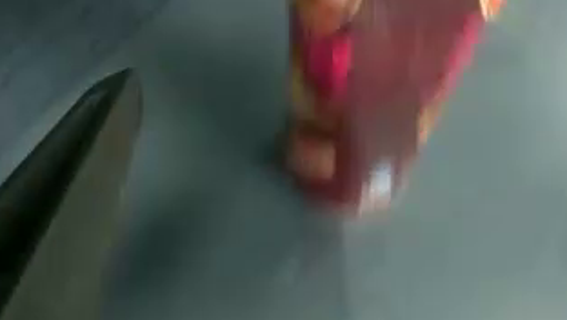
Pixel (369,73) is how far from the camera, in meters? 0.191
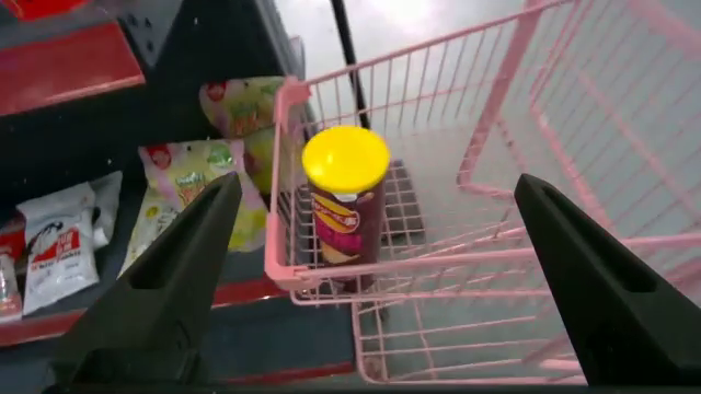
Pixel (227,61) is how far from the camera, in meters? 0.592
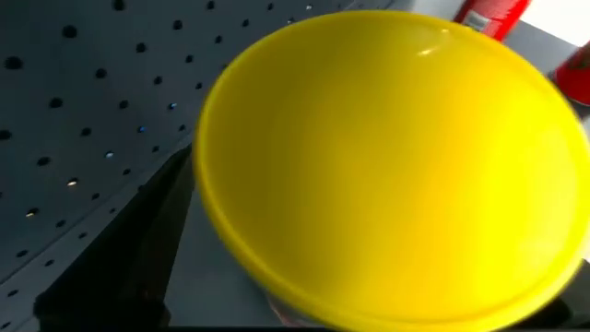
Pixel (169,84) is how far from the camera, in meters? 0.200
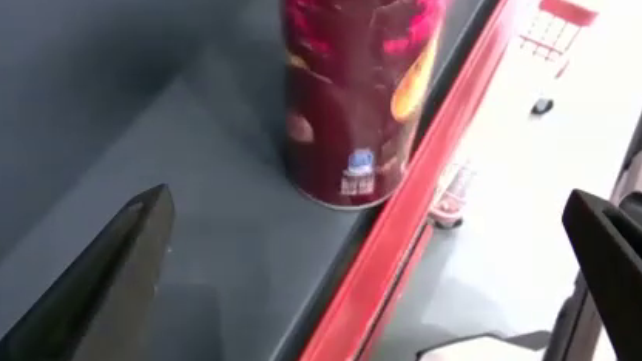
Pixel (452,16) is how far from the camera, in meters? 0.342
